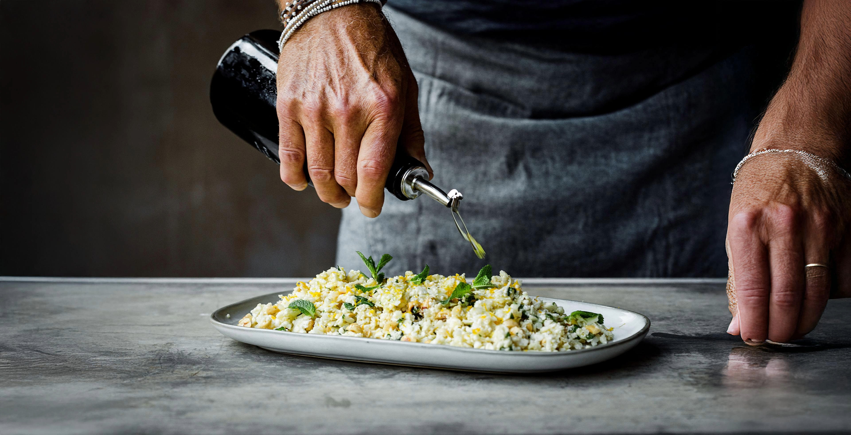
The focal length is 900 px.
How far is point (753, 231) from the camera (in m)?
0.731
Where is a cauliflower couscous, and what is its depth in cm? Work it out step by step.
Location: (428, 311)
Opposite edges: (239, 321), (609, 328)
Span in the image = √((609 − 239)² + (328 − 321)²) = 370 px
Real span ≈ 29.5 cm
Depth = focal length × real span / span in the image = 900 × 29.5 / 370 = 71.8 cm
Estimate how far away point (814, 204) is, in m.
0.742
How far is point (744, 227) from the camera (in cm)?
73.1
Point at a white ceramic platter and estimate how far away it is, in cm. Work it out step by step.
Location: (435, 353)
Opposite edges: (210, 319), (632, 346)
Span in the image = √((632 − 210)² + (346 − 319)²) = 423 px
Real span ≈ 32.0 cm
Depth = focal length × real span / span in the image = 900 × 32.0 / 423 = 68.1 cm
